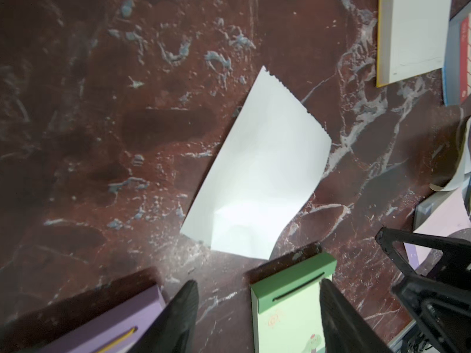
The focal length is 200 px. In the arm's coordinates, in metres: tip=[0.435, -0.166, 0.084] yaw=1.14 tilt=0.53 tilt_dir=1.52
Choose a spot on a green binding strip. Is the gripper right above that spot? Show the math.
Green binding strip: at (279, 287)
Where the gripper would land: (218, 226)
Error right in the image ≈ 0.047 m
Error up in the image ≈ -0.064 m
Image right, in the arm's axes = (cos(yaw), sin(yaw)) = (cos(1.14), sin(1.14)) = (0.418, 0.909)
Image up, in the arm's axes = (-sin(yaw), cos(yaw)) = (-0.909, 0.418)
Move = error right × image right + error up × image up = 0.047 × (0.418, 0.909) + (-0.064) × (-0.909, 0.418) = (0.078, 0.016) m
Target = tip + move = (0.435, -0.166) + (0.078, 0.016) = (0.513, -0.150) m
Length of the move = √(0.078² + 0.016²) = 0.080 m
Lined up (within 0.02 m)? 0.080 ≥ 0.02, so no
